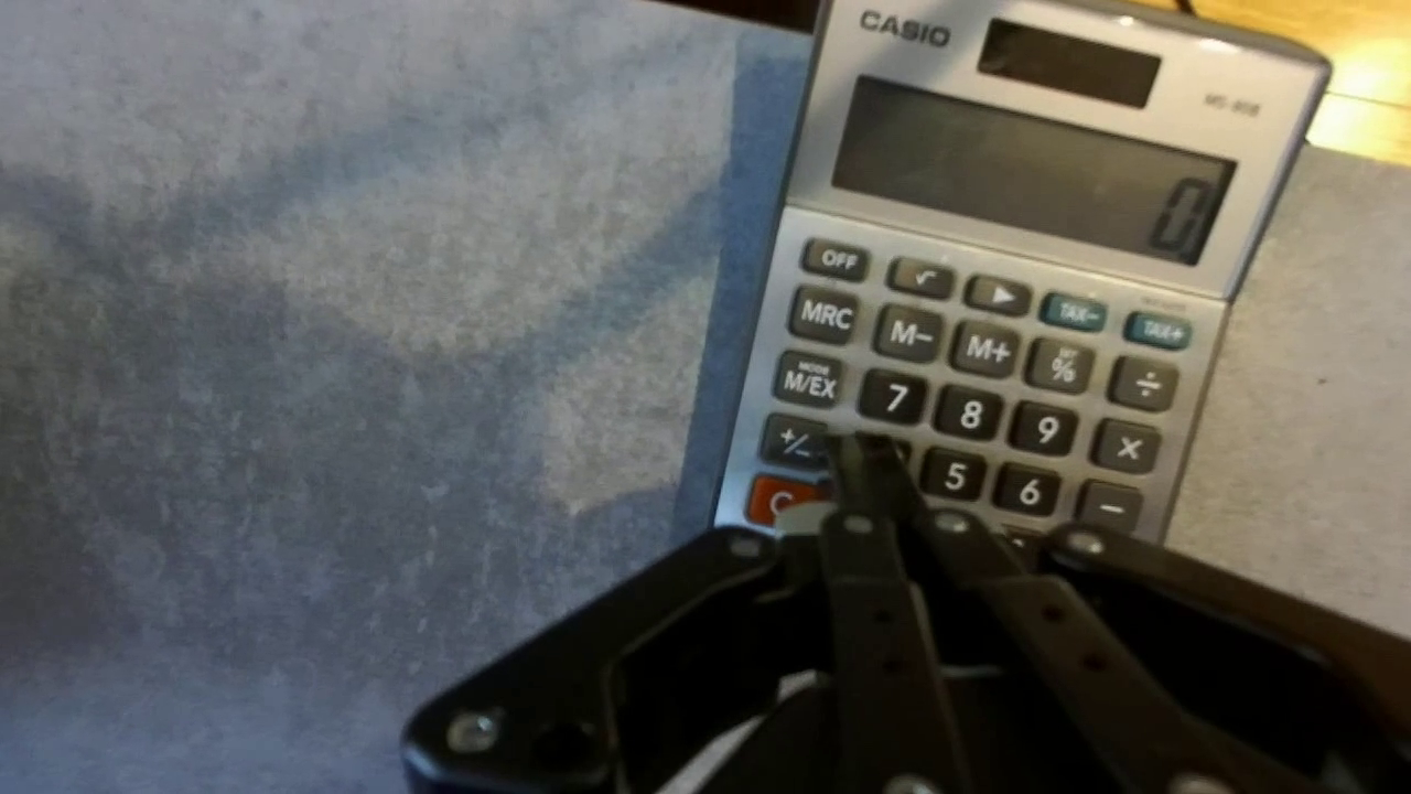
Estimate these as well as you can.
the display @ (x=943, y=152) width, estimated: 2.2 cm
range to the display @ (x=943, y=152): 17.1 cm
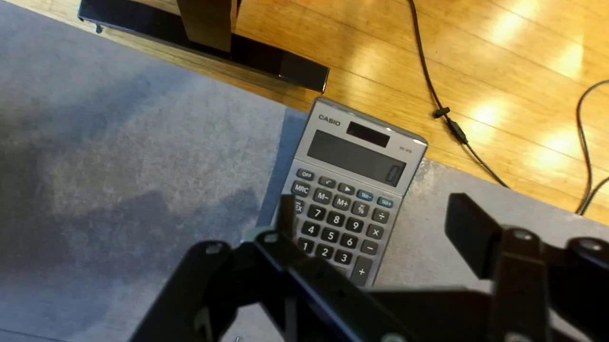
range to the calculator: 28.9 cm
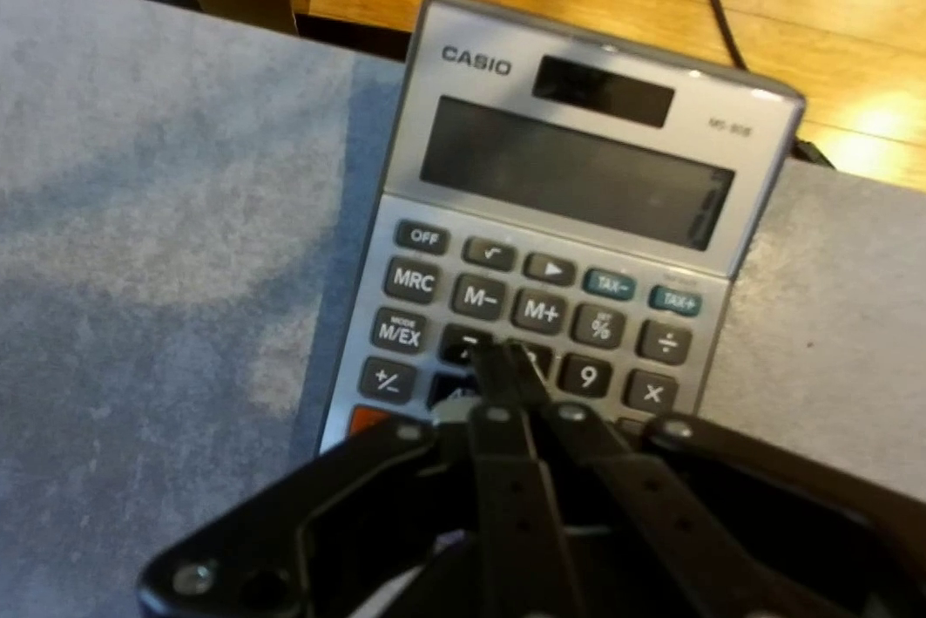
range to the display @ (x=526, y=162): 17.3 cm
